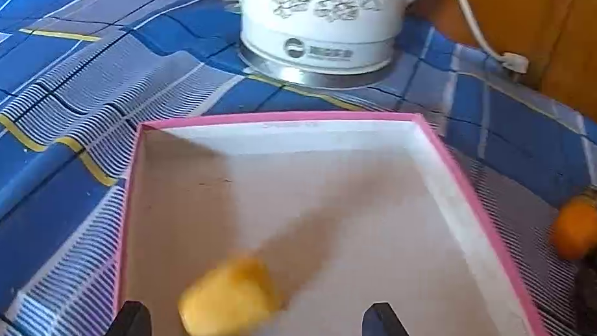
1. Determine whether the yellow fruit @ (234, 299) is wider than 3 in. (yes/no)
no
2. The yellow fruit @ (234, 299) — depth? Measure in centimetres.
Its depth is about 15.8 cm.
